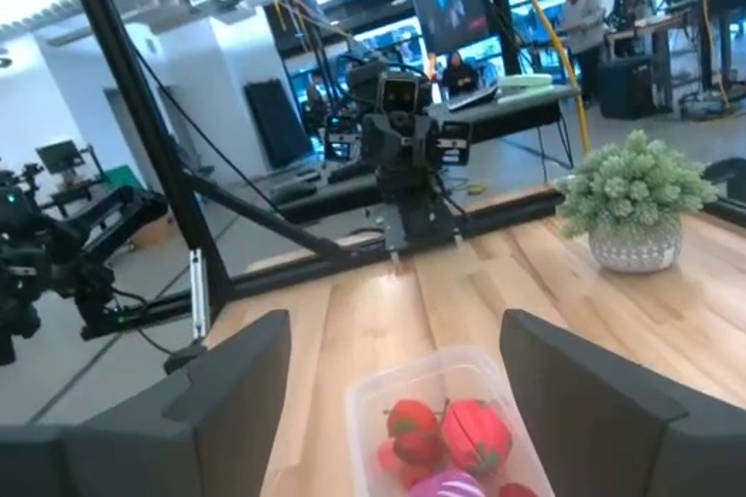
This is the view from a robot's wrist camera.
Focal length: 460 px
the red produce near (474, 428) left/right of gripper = right
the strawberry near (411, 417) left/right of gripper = right
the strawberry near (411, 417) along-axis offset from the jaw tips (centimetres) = 19.1
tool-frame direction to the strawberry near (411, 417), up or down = down
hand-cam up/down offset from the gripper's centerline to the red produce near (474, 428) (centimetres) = down: 17.0
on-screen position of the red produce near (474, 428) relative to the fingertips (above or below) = below
